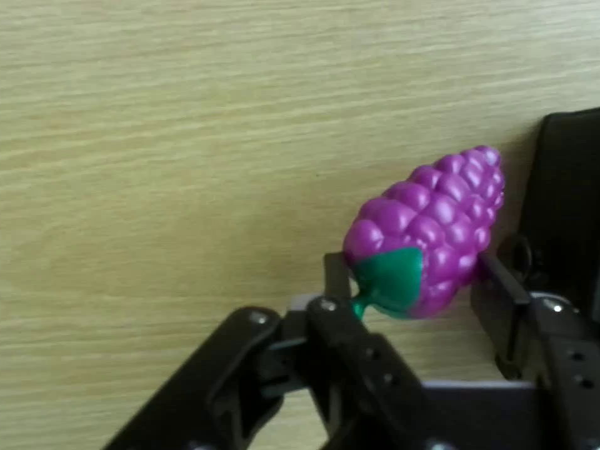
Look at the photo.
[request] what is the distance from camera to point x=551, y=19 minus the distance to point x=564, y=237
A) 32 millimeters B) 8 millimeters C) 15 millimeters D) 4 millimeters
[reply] A
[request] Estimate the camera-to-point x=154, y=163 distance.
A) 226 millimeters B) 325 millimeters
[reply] A
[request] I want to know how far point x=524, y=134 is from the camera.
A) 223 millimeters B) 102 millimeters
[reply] A
